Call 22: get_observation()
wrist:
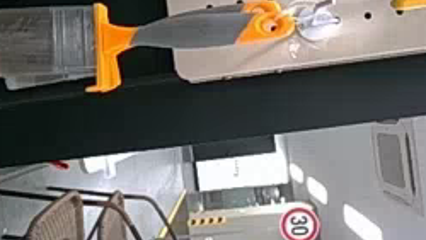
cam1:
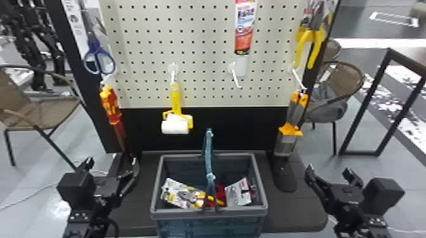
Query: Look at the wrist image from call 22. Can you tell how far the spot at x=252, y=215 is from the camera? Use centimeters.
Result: about 484.4 cm
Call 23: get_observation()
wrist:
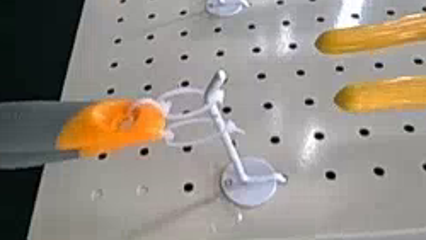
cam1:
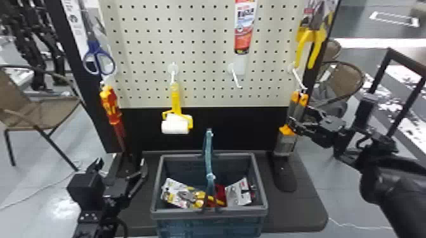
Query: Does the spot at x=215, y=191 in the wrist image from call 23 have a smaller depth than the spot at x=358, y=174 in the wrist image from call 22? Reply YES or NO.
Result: YES
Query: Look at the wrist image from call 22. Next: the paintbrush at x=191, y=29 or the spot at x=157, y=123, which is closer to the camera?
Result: the paintbrush at x=191, y=29
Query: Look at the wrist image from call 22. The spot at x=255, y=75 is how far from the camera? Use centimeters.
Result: about 38.8 cm
